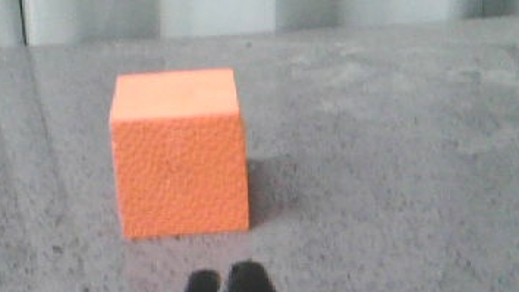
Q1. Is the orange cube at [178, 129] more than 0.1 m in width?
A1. no

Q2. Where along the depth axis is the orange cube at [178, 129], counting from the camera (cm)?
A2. approx. 31.5 cm

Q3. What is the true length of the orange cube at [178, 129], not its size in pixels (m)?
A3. approx. 0.081 m

